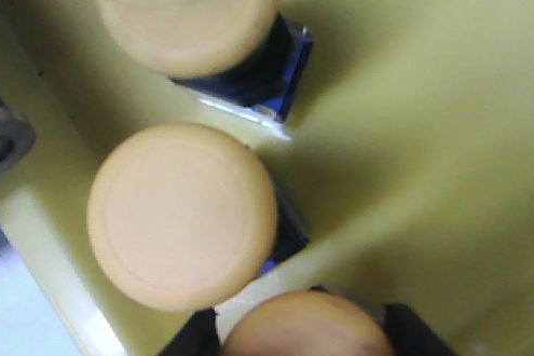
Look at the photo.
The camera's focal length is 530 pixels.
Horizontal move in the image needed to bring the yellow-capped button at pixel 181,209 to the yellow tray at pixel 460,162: right.
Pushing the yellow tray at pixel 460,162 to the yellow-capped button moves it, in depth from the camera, closer
